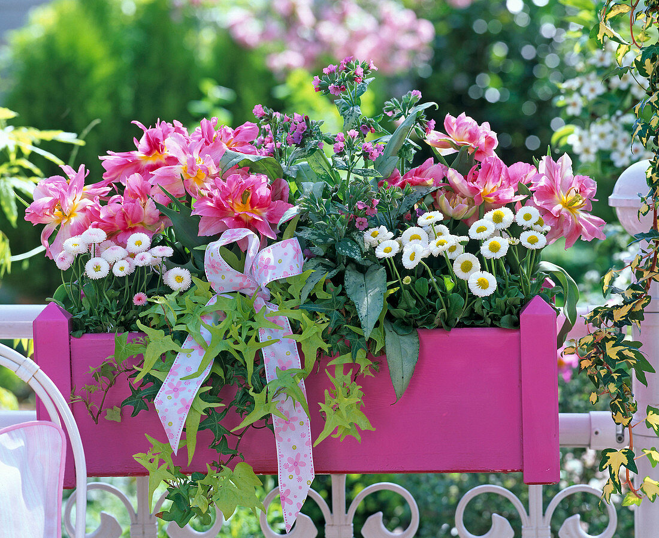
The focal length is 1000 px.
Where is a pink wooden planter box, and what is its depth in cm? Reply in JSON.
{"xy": [409, 435], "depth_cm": 118.5}
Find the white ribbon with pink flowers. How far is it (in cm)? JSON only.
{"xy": [274, 360], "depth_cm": 115.0}
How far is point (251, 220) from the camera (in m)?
1.191
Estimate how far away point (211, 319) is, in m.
1.170
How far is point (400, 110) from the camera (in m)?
1.260
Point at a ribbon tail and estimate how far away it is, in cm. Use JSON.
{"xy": [289, 428], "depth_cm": 115.6}
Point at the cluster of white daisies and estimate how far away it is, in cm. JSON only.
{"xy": [455, 244], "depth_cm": 115.4}
